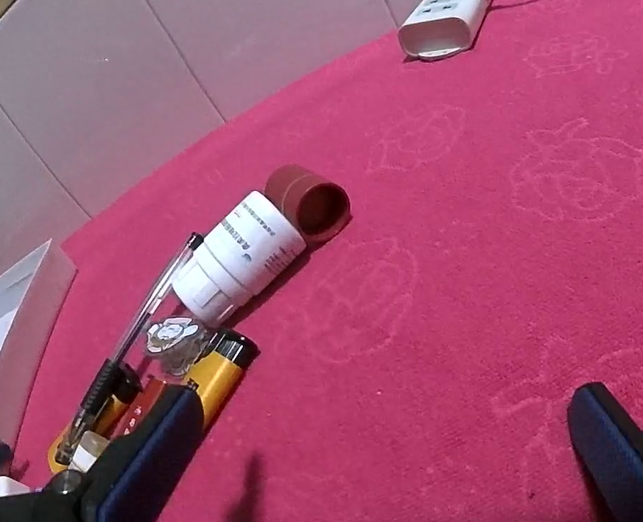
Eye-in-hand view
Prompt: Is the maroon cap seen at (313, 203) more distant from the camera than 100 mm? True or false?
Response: True

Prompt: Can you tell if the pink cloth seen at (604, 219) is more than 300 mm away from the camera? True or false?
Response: False

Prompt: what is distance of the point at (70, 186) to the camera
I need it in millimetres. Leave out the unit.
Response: 428

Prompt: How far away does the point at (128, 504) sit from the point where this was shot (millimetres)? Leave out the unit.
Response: 73

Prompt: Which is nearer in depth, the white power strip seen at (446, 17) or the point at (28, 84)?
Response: white power strip seen at (446, 17)

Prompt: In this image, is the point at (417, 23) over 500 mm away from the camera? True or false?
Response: False

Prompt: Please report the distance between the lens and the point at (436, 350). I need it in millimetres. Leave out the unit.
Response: 139

